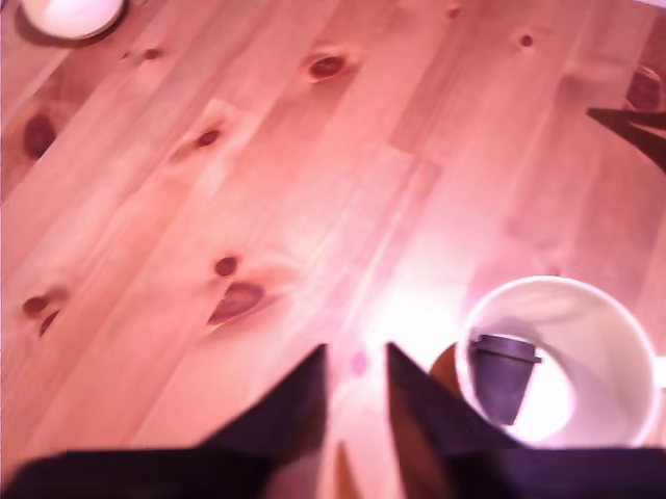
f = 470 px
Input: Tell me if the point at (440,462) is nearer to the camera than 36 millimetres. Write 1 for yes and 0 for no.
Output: 0
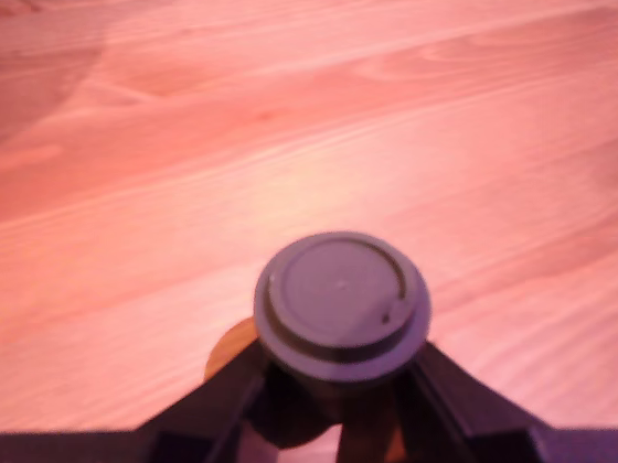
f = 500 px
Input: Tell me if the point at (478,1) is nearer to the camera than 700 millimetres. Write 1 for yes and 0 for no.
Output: 1
